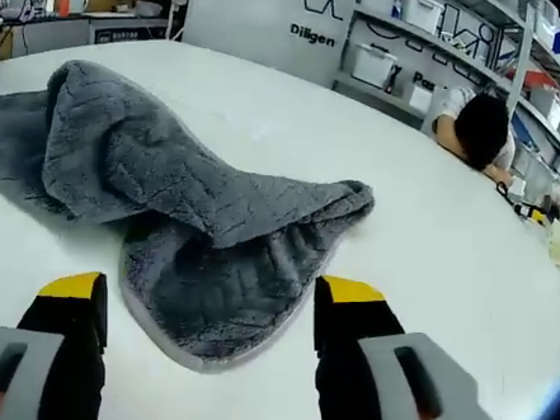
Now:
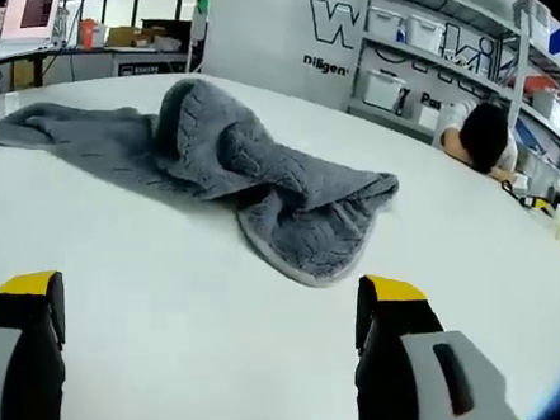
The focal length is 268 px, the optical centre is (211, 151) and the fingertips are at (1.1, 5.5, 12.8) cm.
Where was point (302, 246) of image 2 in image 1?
[194, 313]
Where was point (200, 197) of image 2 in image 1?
[74, 223]
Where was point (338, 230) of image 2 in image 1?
[265, 279]
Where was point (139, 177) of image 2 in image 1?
[21, 189]
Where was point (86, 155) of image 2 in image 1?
out of view
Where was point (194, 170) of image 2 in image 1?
[60, 190]
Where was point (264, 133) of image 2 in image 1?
[175, 131]
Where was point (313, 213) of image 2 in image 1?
[231, 252]
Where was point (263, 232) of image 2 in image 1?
[140, 287]
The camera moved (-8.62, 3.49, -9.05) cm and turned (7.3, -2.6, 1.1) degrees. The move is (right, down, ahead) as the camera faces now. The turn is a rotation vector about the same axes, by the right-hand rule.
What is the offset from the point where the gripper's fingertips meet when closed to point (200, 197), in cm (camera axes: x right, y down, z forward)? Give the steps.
Same point in image 1: (74, 223)
Lens distortion: too large to triangulate
Estimated depth ≈ 27.4 cm
Right of the camera = (x - centre x) · depth / focal length = (200 - 211) · 27.4 / 268 = -1.1 cm
Down from the camera = (y - centre y) · depth / focal length = (197 - 151) · 27.4 / 268 = 4.7 cm
Offset = (right, down, depth) - fingertips = (-1.1, 4.7, 27.4) - (1.1, 5.5, 12.8) = (-2.2, -0.8, 14.6) cm
Between the fingers? no
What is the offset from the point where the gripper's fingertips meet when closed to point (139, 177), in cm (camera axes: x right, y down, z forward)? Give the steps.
Same point in image 1: (21, 189)
Lens distortion: too large to triangulate
Estimated depth ≈ 29.3 cm
Right of the camera ≈ -8.1 cm
Down from the camera ≈ 2.9 cm
Offset = (right, down, depth) - fingertips = (-8.1, 2.9, 29.3) - (1.1, 5.5, 12.8) = (-9.2, -2.6, 16.5) cm
Between the fingers? no
